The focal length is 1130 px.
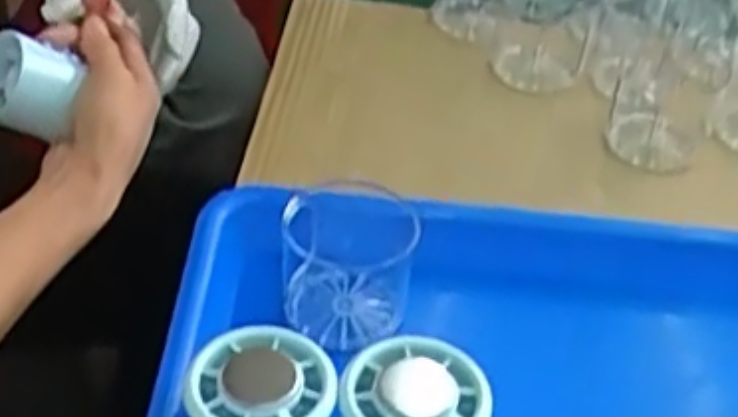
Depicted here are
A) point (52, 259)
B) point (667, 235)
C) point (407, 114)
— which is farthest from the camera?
point (407, 114)

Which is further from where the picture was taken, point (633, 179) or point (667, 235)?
point (633, 179)

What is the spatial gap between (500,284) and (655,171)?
0.120 m

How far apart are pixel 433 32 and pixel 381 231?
20.8 centimetres

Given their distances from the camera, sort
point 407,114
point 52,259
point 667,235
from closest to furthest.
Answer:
point 667,235 → point 52,259 → point 407,114

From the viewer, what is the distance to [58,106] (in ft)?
2.001

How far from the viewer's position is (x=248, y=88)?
3.657 feet

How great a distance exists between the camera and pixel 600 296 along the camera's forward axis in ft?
1.811

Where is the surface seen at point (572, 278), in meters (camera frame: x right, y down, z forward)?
(0.098, 0.034, 0.548)

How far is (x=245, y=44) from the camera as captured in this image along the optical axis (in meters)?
1.112

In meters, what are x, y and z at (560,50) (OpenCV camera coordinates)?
(0.119, -0.098, 0.709)

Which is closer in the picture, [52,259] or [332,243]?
[332,243]

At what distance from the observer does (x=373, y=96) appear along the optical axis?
2.211 feet

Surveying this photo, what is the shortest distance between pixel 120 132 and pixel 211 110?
54.7 cm

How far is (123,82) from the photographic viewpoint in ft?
1.992

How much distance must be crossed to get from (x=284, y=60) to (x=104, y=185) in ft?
0.633

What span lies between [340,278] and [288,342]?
92mm

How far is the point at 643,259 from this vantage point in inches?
21.04

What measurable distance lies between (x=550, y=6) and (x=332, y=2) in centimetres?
15.4

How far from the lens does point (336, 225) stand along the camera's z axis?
0.534m

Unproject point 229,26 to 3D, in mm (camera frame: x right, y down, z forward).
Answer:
(-139, -179, 1122)

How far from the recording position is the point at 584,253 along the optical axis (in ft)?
1.760
